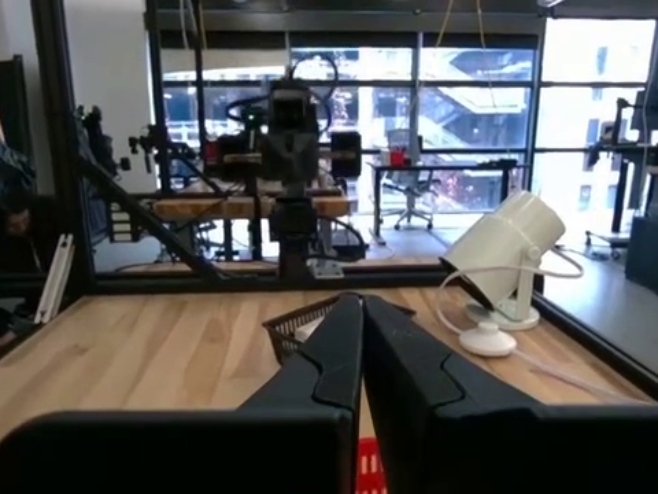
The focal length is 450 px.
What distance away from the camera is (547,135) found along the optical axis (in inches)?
168.44

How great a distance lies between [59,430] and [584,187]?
481.9 centimetres

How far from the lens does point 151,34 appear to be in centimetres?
325.3

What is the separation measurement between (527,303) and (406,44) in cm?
411.4

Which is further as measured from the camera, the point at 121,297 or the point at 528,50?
the point at 528,50

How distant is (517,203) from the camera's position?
2.046 ft

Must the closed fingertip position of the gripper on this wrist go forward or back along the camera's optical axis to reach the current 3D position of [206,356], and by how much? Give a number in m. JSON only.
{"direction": "forward", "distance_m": 0.443}

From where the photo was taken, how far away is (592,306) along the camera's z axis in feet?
9.087

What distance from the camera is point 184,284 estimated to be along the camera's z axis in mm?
769

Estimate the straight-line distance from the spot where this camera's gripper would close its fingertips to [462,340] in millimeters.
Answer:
488

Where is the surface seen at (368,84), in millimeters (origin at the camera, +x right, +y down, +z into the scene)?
(374, -1562, 4280)

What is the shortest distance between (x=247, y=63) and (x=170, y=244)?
3915 mm

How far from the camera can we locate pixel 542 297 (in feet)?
2.252

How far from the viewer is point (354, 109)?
4.344 metres

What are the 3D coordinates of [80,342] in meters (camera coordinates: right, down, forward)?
(-0.330, 0.126, 0.586)

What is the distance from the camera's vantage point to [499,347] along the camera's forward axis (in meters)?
0.539

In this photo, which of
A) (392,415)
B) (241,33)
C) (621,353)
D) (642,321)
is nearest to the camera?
(392,415)

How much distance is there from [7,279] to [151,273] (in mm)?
254

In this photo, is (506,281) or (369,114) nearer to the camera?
(506,281)

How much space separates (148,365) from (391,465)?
51.0 centimetres

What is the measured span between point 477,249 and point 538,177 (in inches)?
167.52

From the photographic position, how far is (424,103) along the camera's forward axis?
4319mm

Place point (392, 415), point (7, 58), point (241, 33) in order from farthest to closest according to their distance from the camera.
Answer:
point (241, 33)
point (7, 58)
point (392, 415)

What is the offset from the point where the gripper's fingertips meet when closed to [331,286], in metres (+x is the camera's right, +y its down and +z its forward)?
(-0.006, 0.050, 0.671)

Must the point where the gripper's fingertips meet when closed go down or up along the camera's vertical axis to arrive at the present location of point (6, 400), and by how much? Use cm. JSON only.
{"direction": "down", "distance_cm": 14.1}

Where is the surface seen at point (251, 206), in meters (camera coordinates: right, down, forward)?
(-0.301, -0.158, 1.734)
